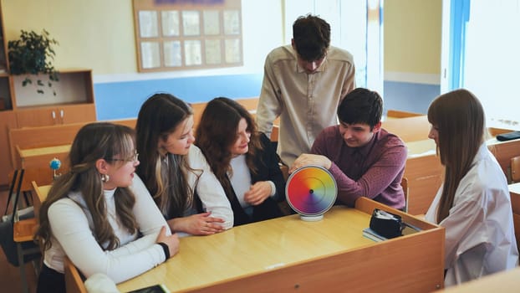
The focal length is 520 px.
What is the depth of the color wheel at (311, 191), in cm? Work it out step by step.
Opposite edges: (284, 191), (337, 191)
Physical size: about 19.5 cm
Apparent size = 337 - 284 = 53 px
Distance from the camera = focal length * physical size / apparent size = 520 * 19.5 / 53 = 191.3 cm
